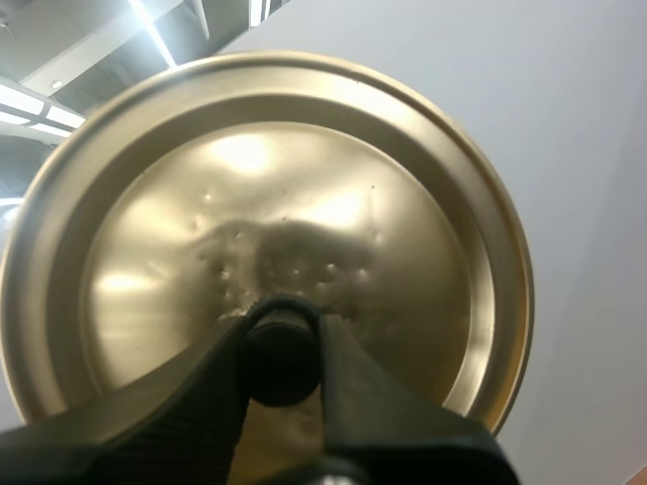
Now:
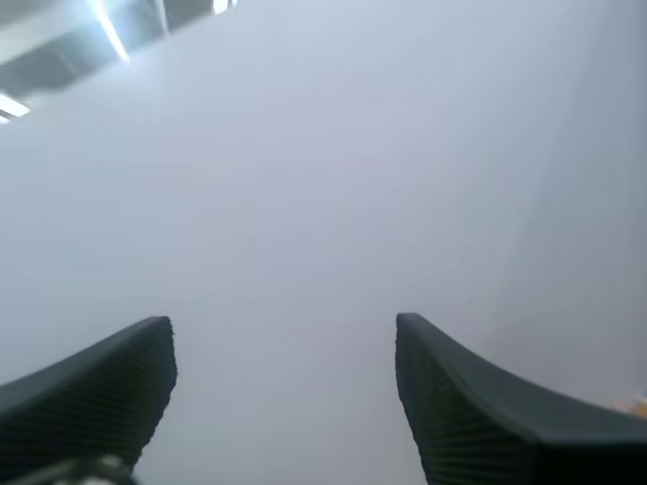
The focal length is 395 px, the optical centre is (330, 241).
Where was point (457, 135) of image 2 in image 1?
[515, 114]
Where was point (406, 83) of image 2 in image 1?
[458, 66]
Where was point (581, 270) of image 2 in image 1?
out of view
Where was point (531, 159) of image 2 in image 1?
[597, 129]
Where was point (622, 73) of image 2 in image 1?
out of view
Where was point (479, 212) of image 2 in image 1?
[543, 191]
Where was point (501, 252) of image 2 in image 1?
[570, 229]
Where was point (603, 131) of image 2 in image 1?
out of view
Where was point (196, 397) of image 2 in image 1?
hidden
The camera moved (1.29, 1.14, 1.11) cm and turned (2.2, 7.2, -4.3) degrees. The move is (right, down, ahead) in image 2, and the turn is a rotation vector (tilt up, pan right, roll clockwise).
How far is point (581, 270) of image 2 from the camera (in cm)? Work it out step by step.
Same point in image 1: out of view, so can't triangulate
Estimated depth ≈ 56.0 cm
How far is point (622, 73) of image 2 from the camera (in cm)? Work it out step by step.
Same point in image 1: out of view, so can't triangulate
Estimated depth ≈ 53.3 cm
